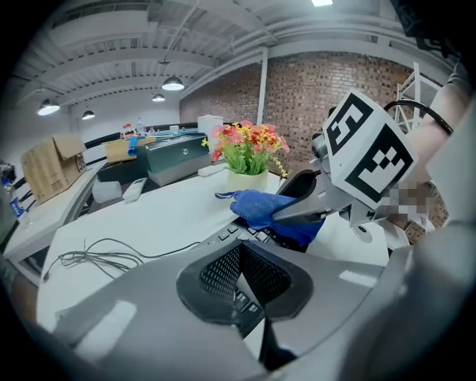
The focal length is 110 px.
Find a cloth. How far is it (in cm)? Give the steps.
Position in the image: (260, 205)
Opposite edges: (262, 230), (274, 194)
Size in the image = √((274 - 262)² + (230 - 194)²) = 38 px
True size ≈ 6.3 cm
Depth = focal length · true size / size in the image = 110 · 6.3 / 38 = 18.2 cm
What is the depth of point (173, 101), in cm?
391.9
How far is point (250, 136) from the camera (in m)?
0.235
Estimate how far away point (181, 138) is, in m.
0.355
